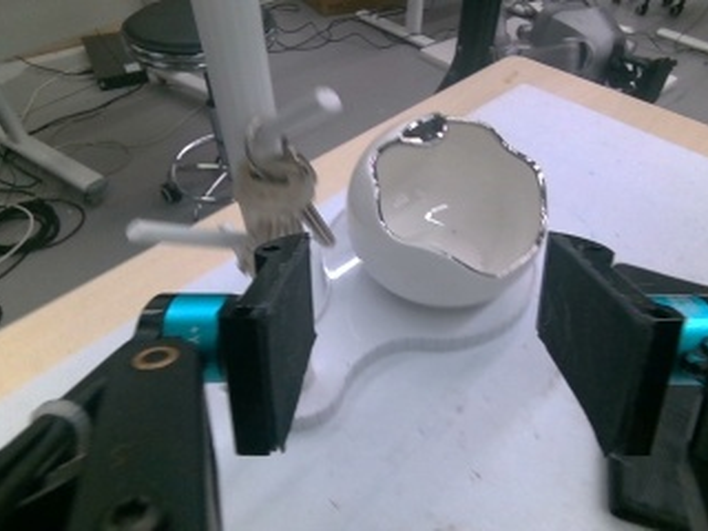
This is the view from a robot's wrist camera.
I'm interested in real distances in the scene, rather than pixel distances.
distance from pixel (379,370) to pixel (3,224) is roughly 1.444 m
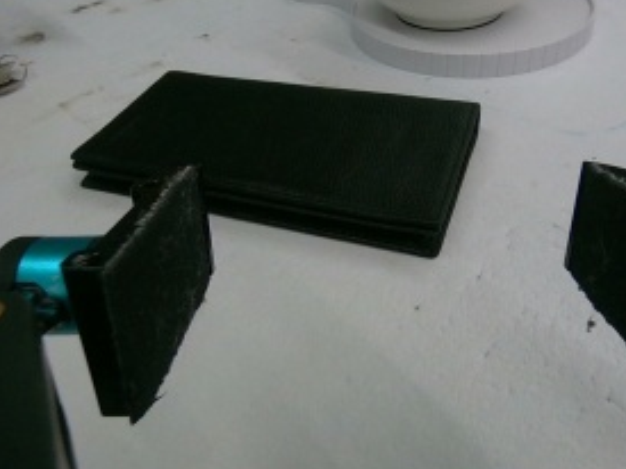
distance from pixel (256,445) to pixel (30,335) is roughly 0.101 m
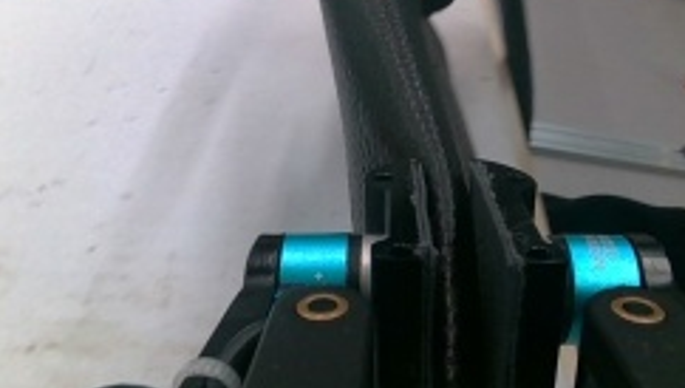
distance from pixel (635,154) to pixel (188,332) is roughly 1.279 m
